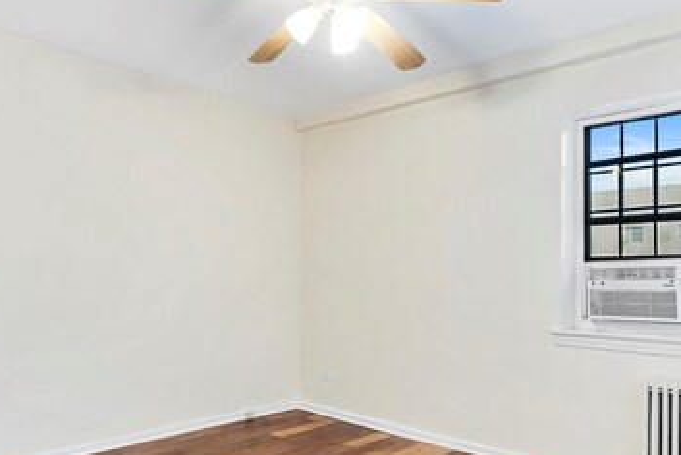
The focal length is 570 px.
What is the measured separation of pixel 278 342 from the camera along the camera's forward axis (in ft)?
15.7

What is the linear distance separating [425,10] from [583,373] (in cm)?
219

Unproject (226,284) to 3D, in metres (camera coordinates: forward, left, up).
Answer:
(4.46, 0.90, -0.47)

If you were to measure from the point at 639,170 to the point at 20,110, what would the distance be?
12.0 ft

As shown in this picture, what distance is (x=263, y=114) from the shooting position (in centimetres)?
484

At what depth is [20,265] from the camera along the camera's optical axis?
134 inches

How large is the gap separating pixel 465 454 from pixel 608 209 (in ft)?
5.89

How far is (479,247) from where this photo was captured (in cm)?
377

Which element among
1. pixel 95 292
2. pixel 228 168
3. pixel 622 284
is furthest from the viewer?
pixel 228 168

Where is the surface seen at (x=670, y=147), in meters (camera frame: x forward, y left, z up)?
(3.27, -1.86, 0.44)

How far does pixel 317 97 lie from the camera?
4.54 meters

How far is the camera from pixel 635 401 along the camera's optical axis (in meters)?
3.00

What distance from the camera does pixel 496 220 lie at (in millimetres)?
3698

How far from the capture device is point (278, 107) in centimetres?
479

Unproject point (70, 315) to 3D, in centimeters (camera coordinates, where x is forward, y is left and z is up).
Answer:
(358, 173, -57)

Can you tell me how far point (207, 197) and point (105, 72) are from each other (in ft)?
3.53

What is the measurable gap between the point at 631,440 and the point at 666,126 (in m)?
1.78

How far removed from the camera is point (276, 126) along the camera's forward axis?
16.2ft

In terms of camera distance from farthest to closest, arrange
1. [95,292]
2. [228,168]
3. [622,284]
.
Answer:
[228,168], [95,292], [622,284]

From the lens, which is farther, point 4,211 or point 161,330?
point 161,330

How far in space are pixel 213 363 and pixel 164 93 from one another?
2.02m

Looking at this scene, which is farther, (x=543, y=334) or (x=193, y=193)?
(x=193, y=193)
